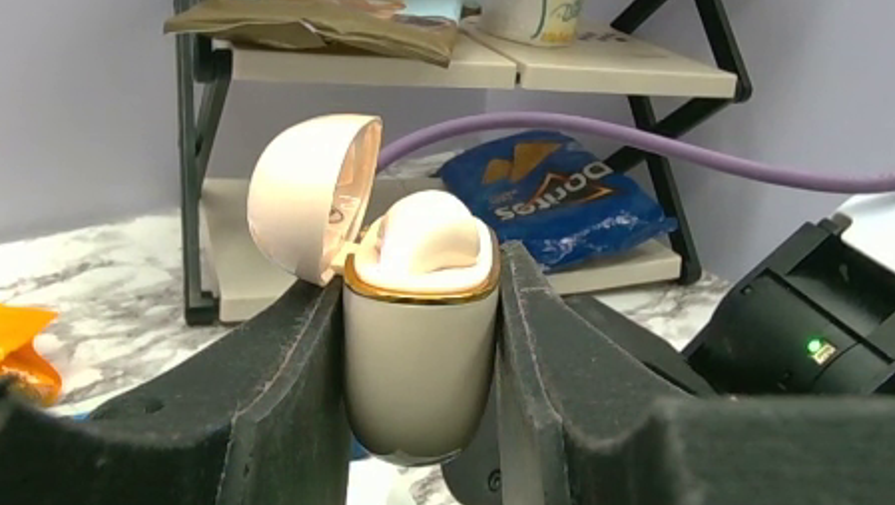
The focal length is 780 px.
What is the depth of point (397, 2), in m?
0.643
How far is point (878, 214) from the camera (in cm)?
27.6
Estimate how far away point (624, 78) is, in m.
0.698
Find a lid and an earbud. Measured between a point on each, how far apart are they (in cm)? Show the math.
Lid: pixel (317, 170), depth ~ 10.5 cm
Earbud: pixel (427, 230), depth ~ 11.0 cm
Offset across the image ~ 1.7 cm
Depth offset = 11.0 - 10.5 = 0.5 cm
Distance = sqrt(offset across the image**2 + depth offset**2) = sqrt(1.7**2 + 0.5**2) = 1.8 cm
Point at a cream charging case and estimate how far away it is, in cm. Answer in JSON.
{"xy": [419, 272], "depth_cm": 10.8}
